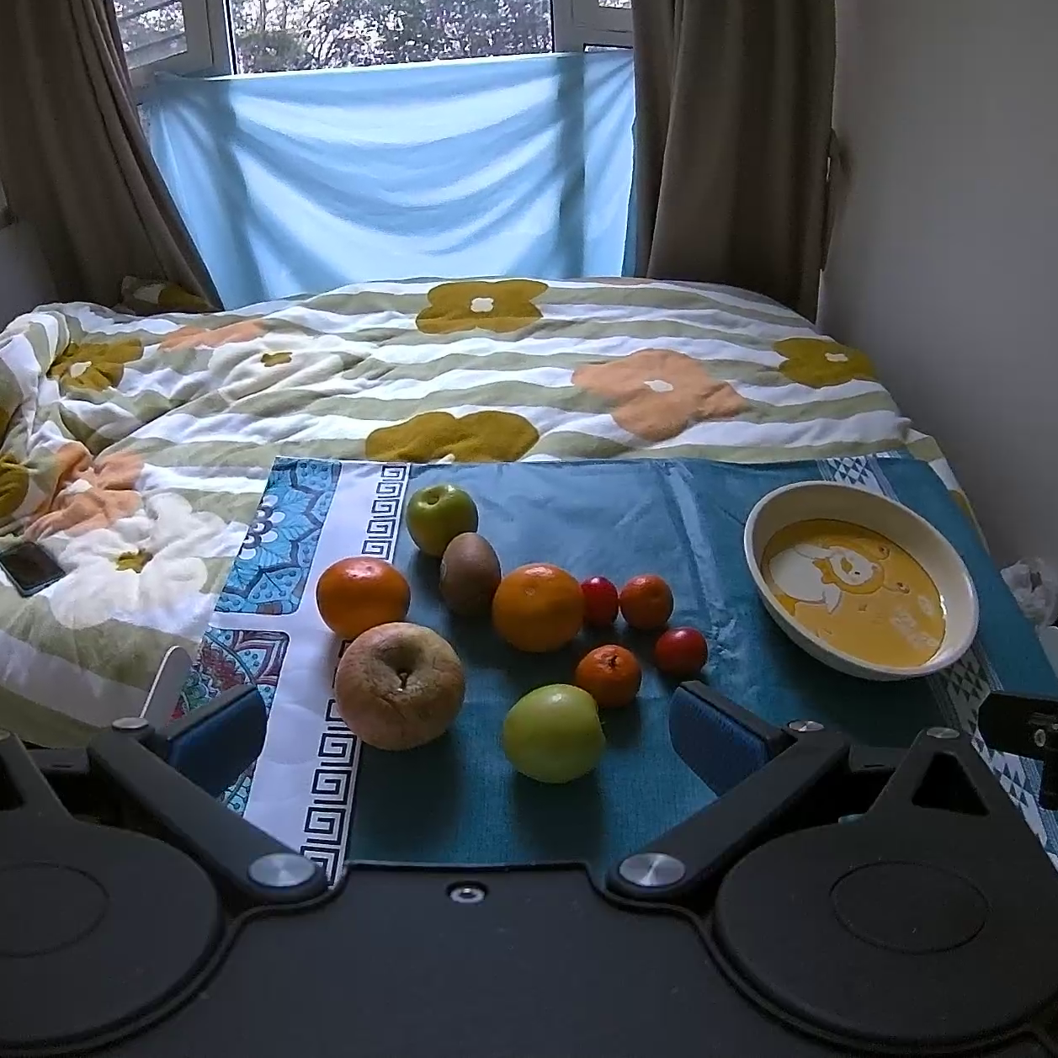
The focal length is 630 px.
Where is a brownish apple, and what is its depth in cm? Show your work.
Pixel: (399, 686)
Opposite edges: (353, 640), (445, 732)
Apparent size = sqrt((445 - 353)**2 + (732 - 640)**2) = 130 px
Actual size ~ 7.2 cm
Distance from the camera = focal length * actual size / apparent size = 630 * 7.2 / 130 = 34.9 cm
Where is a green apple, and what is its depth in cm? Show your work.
Pixel: (552, 732)
Opposite edges: (502, 747), (600, 723)
Apparent size = sqrt((600 - 502)**2 + (747 - 723)**2) = 101 px
Actual size ~ 5.4 cm
Distance from the camera = focal length * actual size / apparent size = 630 * 5.4 / 101 = 33.7 cm
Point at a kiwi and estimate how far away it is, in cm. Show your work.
Pixel: (470, 562)
Opposite edges: (468, 617), (472, 532)
Apparent size = sqrt((472 - 468)**2 + (617 - 532)**2) = 85 px
Actual size ~ 5.9 cm
Distance from the camera = focal length * actual size / apparent size = 630 * 5.9 / 85 = 43.7 cm
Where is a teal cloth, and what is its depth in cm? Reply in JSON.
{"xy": [563, 806], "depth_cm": 32.5}
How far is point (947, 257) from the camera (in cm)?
87.6
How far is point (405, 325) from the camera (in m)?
1.274
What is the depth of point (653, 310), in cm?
123.5
